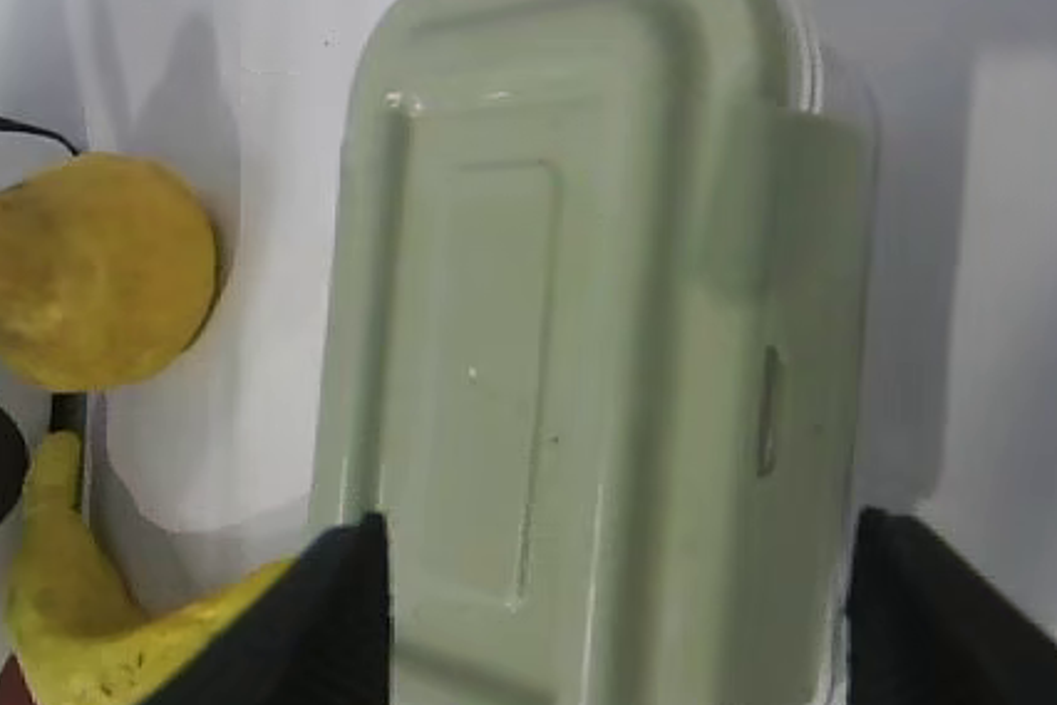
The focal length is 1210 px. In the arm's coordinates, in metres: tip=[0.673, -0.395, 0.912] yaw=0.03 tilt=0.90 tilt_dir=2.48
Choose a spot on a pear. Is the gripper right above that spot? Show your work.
Pear: pixel (80, 271)
Where the gripper would land: (1047, 539)
Gap right in the picture ~ -0.247 m
Gap up in the picture ~ 0.065 m
Picture right, in the arm's axes = (cos(yaw), sin(yaw)) = (cos(0.03), sin(0.03)) = (1.000, 0.030)
Picture up, in the arm's axes = (-sin(yaw), cos(yaw)) = (-0.030, 1.000)
Move = gap right * picture right + gap up * picture up = -0.247 * (1.000, 0.030) + 0.065 * (-0.030, 1.000) = (-0.249, 0.058) m
Goal = tip + move = (0.673, -0.395) + (-0.249, 0.058) = (0.424, -0.337) m
Distance to move = sqrt((-0.249)**2 + 0.058**2) = 0.256 m
Lined up (within 0.02 m)? 0.256 >= 0.02, so no
